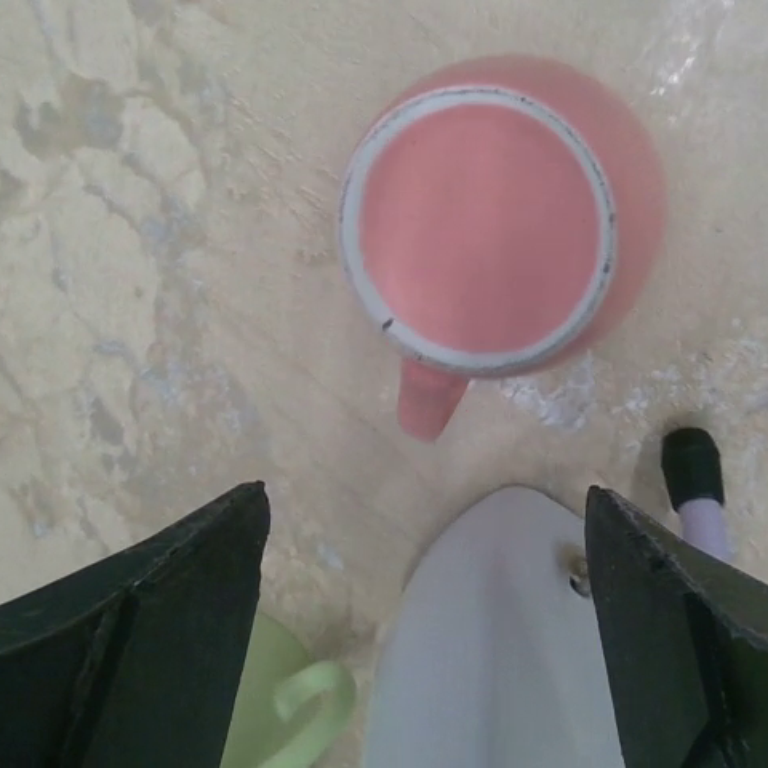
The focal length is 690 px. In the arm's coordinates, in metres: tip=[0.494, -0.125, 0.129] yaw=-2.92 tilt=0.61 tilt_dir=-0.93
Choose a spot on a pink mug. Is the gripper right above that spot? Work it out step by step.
Pink mug: pixel (480, 232)
Spot straight below the gripper: (521, 372)
Gap right in the image ~ 0.011 m, after correcting for the viewing angle (in raw pixels, the point is left of the landing spot)
Gap up in the image ~ 0.057 m
Image right, in the arm's axes = (cos(yaw), sin(yaw)) = (cos(-2.92), sin(-2.92)) = (-0.976, -0.220)
Image up, in the arm's axes = (-sin(yaw), cos(yaw)) = (0.220, -0.976)
Move = gap right * image right + gap up * image up = 0.011 * (-0.976, -0.220) + 0.057 * (0.220, -0.976) = (0.002, -0.058) m
Target = tip + move = (0.494, -0.125) + (0.002, -0.058) = (0.496, -0.183) m
Length of the move = sqrt(0.002**2 + (-0.058)**2) = 0.058 m
Lined up (within 0.02 m)? 0.058 >= 0.02, so no
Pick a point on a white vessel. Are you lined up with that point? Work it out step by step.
White vessel: pixel (501, 642)
Spot straight below the gripper: (521, 372)
Gap right in the image ~ 0.010 m, after correcting for the viewing angle (in raw pixels, the point is left of the landing spot)
Gap up in the image ~ -0.062 m
Image right, in the arm's axes = (cos(yaw), sin(yaw)) = (cos(-2.92), sin(-2.92)) = (-0.976, -0.220)
Image up, in the arm's axes = (-sin(yaw), cos(yaw)) = (0.220, -0.976)
Move = gap right * image right + gap up * image up = 0.010 * (-0.976, -0.220) + (-0.062) * (0.220, -0.976) = (-0.023, 0.058) m
Target = tip + move = (0.494, -0.125) + (-0.023, 0.058) = (0.471, -0.067) m
Length of the move = sqrt((-0.023)**2 + 0.058**2) = 0.062 m
Lined up (within 0.02 m)? 0.062 >= 0.02, so no
